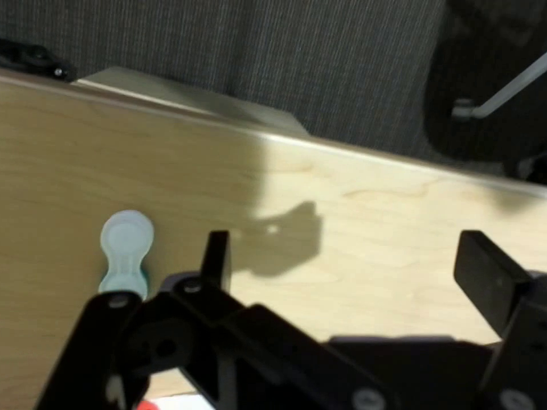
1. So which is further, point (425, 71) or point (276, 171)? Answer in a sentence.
Point (425, 71) is farther.
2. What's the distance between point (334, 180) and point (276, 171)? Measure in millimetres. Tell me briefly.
39 millimetres or so.
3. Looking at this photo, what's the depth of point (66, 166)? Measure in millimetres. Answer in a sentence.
Its depth is about 243 millimetres.
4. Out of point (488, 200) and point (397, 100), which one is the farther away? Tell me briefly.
Farther: point (397, 100)
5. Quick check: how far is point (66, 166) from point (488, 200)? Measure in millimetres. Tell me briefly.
About 277 millimetres.
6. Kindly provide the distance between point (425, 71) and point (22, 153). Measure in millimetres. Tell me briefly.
Just about 976 millimetres.
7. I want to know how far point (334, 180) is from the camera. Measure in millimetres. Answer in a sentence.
The depth is 272 millimetres.
